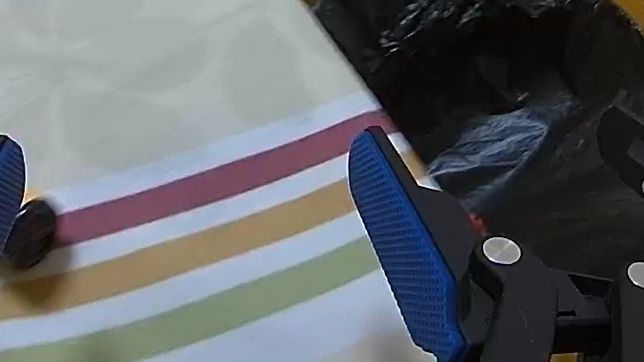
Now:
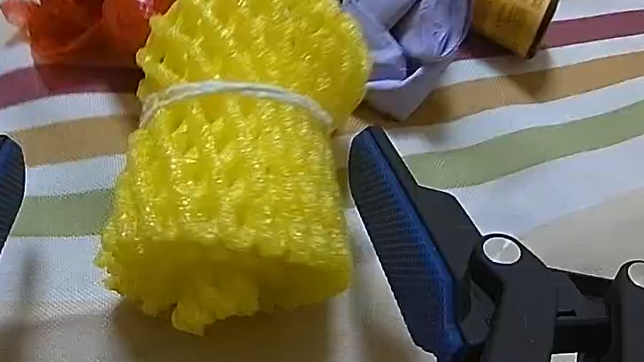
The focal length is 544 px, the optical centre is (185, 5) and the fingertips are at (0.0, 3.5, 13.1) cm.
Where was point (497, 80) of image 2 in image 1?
out of view
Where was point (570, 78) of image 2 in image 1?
[97, 278]
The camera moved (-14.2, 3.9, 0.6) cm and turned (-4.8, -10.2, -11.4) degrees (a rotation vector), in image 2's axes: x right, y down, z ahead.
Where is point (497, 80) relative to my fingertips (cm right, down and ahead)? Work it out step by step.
Same point in image 1: out of view, so can't triangulate
Estimated depth: about 14.9 cm
Right of the camera: about 9.8 cm
Down from the camera: about 2.3 cm
Offset = (right, down, depth) - fingertips = (9.8, 2.3, 14.9) - (0.0, 3.5, 13.1) = (9.8, -1.2, 1.8) cm
Between the fingers? no
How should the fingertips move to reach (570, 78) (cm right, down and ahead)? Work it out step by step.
Same point in image 1: (97, 278)
Lens distortion: too large to triangulate
Estimated depth: about 14.6 cm
Right of the camera: about 12.8 cm
Down from the camera: about 2.4 cm
Offset = (right, down, depth) - fingertips = (12.8, 2.4, 14.6) - (0.0, 3.5, 13.1) = (12.8, -1.1, 1.5) cm
Between the fingers? no
